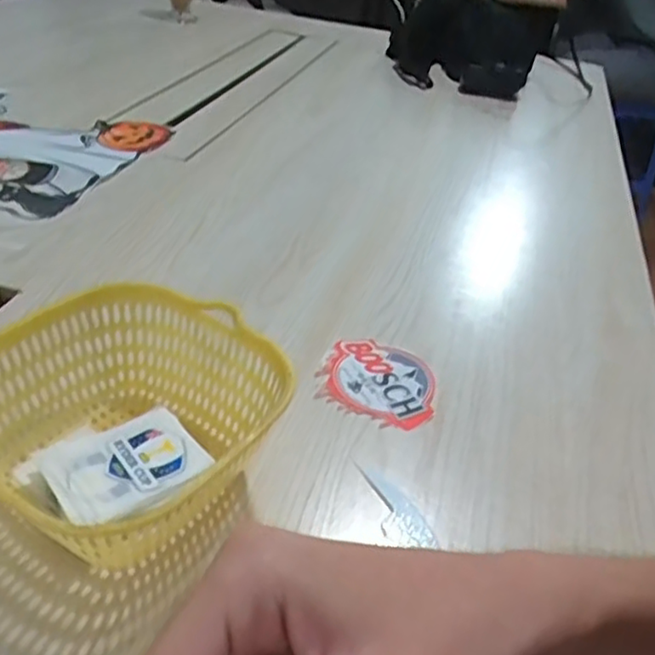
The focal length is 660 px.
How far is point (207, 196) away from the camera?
27.98 inches

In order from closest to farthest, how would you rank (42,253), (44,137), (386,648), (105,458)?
(386,648) → (105,458) → (42,253) → (44,137)

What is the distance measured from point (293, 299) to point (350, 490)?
222 millimetres

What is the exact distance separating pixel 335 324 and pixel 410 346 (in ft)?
0.22

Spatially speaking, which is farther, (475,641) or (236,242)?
(236,242)

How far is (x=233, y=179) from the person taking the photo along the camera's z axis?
74.1cm

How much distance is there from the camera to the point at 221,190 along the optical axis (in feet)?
2.36

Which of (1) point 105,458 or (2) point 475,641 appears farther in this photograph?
(1) point 105,458

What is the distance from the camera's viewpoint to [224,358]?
0.42 m

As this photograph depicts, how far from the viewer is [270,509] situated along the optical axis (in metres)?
0.39

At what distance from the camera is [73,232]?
2.041ft

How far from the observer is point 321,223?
2.247ft

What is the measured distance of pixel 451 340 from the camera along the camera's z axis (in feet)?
1.78

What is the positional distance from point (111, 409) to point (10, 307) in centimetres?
17.0

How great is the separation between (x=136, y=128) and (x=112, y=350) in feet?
1.65

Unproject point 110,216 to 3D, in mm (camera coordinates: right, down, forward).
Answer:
(-218, -112, 659)

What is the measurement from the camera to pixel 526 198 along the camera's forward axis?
888mm

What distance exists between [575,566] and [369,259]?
43.8cm

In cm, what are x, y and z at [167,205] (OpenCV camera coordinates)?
(-16.9, -12.9, 69.3)

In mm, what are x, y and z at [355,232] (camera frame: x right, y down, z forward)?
(29, -98, 680)

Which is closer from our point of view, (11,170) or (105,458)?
(105,458)

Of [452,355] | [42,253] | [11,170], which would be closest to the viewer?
[452,355]

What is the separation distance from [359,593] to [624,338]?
1.554 feet
